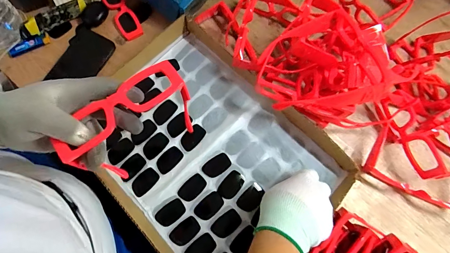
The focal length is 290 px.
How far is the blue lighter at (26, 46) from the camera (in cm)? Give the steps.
Edges: (7, 53), (49, 36)
Actual size ≈ 9.1 cm
Apparent size = √((49 - 7)² + (53 - 36)²) = 45 px
Depth = focal length · actual size / apparent size = 290 · 9.1 / 45 = 58.6 cm
